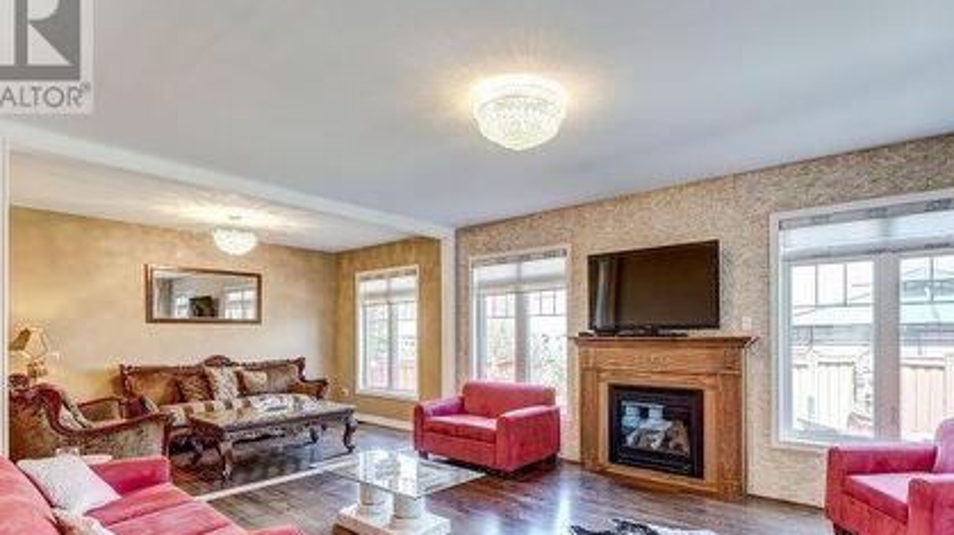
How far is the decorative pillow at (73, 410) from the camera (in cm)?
391.6
